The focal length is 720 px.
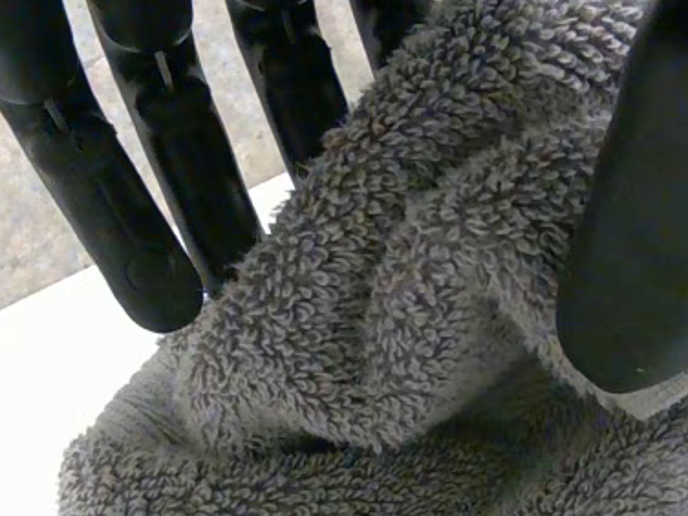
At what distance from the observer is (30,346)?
1.621 ft

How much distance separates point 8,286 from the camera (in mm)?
599

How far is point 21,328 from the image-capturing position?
1.751 ft

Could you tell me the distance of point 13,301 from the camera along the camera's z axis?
23.73 inches

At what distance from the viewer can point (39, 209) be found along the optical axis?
59.6 cm
